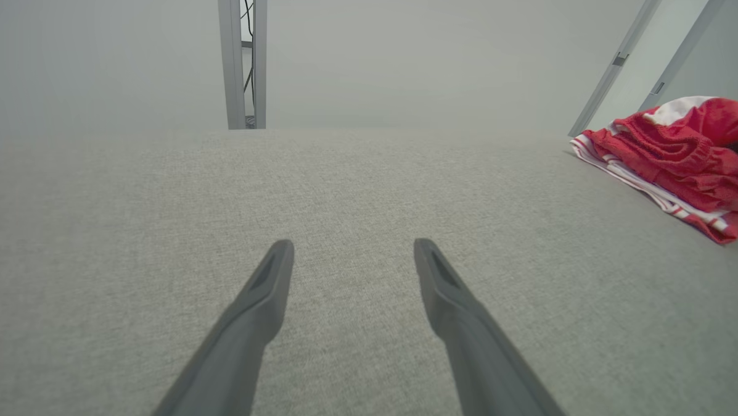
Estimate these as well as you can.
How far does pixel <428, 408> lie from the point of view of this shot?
0.109 metres
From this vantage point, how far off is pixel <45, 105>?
0.425 metres
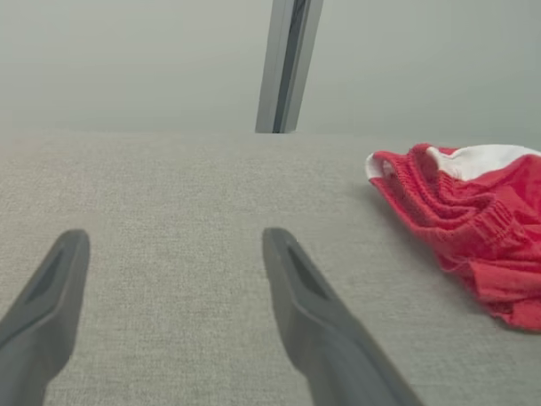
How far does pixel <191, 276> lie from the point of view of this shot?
0.241 metres
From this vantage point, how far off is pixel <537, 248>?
0.248 metres
